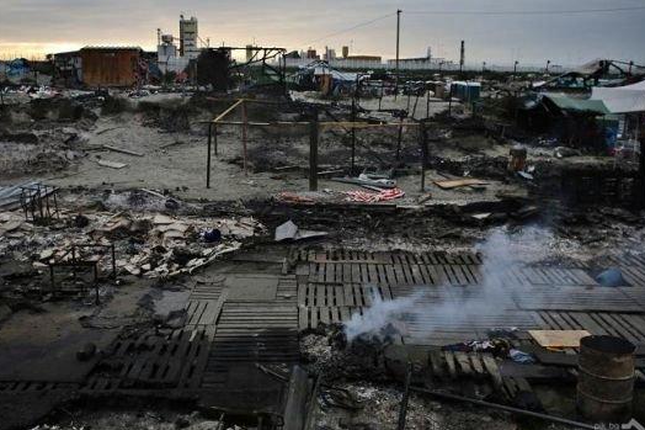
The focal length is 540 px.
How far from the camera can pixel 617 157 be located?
20378 millimetres

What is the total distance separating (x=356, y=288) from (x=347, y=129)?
15.8m

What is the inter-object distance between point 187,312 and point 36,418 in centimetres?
259

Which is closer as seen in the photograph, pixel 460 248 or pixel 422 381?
pixel 422 381

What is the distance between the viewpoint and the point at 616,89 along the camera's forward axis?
64.2ft

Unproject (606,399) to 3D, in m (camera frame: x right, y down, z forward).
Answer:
(2.64, 1.72, 5.20)

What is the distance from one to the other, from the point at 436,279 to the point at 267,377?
3.77 metres

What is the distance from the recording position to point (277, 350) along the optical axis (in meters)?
6.46

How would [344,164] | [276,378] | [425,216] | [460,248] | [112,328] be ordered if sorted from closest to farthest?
[276,378] → [112,328] → [460,248] → [425,216] → [344,164]

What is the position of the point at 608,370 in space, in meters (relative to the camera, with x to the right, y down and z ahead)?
(2.62, 1.42, 5.13)

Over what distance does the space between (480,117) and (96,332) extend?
2489cm

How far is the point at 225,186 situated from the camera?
48.3ft

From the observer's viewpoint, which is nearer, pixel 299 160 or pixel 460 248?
pixel 460 248

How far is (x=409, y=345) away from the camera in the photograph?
6.65m

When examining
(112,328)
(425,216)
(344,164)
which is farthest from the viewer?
(344,164)

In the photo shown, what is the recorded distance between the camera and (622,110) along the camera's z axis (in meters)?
19.2

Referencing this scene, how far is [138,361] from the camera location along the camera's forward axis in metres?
6.10

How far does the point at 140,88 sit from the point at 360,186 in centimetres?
2638

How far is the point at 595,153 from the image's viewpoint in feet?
68.7

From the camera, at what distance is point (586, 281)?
28.7 ft

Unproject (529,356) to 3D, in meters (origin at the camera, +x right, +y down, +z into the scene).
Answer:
(2.38, 1.63, 6.37)

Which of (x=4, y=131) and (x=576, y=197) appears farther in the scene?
(x=4, y=131)

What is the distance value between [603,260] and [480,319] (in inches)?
145
